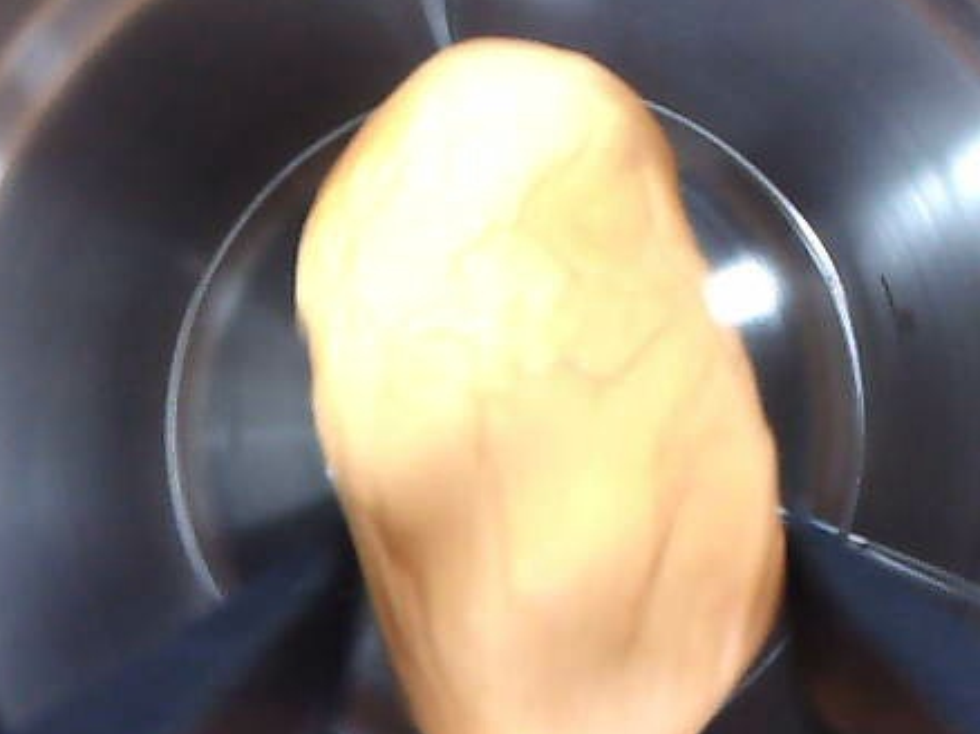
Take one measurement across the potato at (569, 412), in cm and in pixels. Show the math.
Actual size ~ 4.3 cm
Edges: (338, 490), (745, 354)
Size in pixels = sqrt((745 - 338)**2 + (490 - 354)**2) = 429 px
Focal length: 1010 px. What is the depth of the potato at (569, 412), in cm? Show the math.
Depth = focal length * actual size / size in pixels = 1010 * 4.3 / 429 = 10.1 cm
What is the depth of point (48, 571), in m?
0.125
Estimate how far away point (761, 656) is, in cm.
13.3
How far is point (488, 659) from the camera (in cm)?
9.0
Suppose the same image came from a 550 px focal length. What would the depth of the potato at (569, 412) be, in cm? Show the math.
Depth = focal length * actual size / size in pixels = 550 * 4.3 / 429 = 5.5 cm
